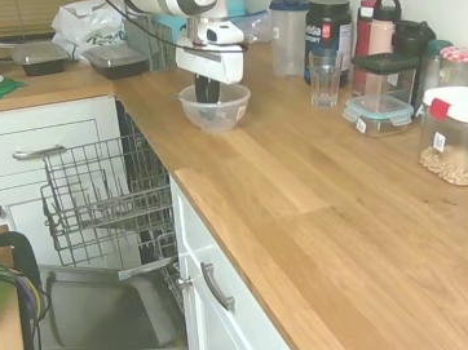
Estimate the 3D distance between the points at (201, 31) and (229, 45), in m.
0.066
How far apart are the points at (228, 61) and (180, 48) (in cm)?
17.5
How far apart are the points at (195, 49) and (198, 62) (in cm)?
2.8
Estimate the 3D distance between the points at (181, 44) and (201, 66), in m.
0.082
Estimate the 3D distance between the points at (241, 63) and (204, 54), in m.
0.091
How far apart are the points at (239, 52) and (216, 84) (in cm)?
10.0
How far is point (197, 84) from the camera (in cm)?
112.4
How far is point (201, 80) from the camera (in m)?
1.113
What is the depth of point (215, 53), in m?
1.040
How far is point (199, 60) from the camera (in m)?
1.082
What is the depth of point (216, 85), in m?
1.091
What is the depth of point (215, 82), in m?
1.080
